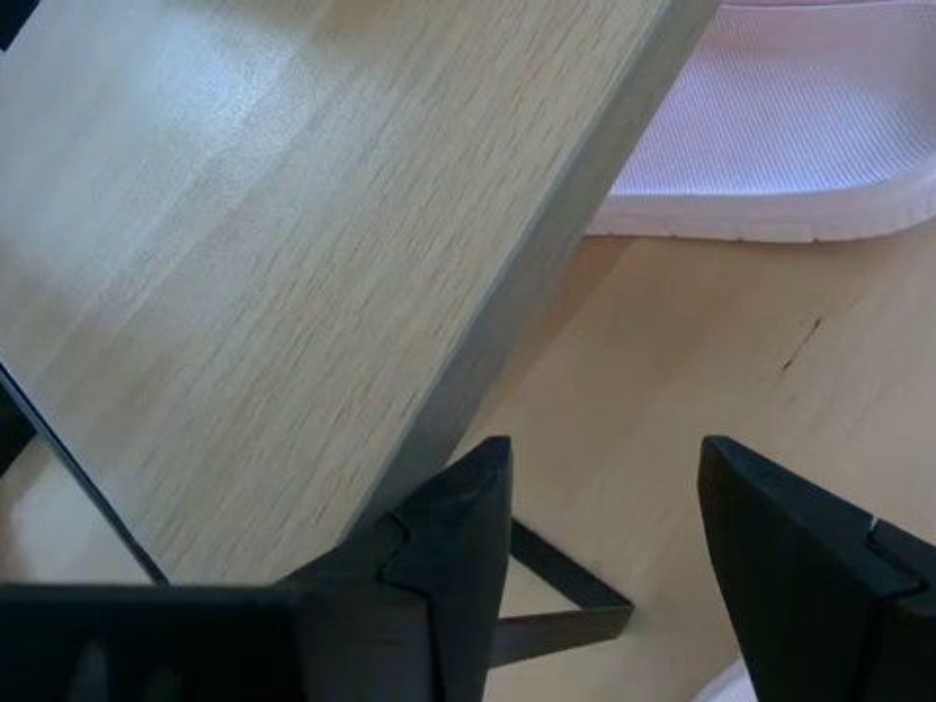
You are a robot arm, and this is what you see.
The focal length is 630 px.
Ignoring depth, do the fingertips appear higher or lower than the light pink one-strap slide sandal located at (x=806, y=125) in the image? lower
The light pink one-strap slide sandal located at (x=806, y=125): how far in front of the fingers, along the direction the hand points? 13 centimetres
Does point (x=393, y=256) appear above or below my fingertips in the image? above
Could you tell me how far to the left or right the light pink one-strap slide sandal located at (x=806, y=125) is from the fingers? right 8 centimetres
